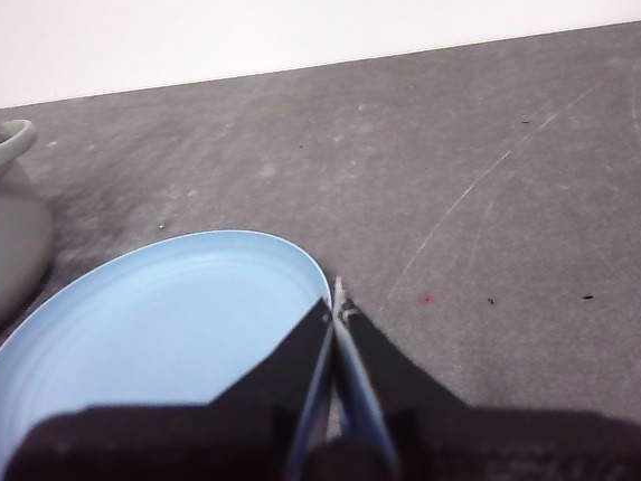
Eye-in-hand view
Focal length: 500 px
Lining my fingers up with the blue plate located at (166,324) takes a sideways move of 107mm to the left.
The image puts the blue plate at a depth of 321mm.
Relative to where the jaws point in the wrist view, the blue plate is 112mm down.
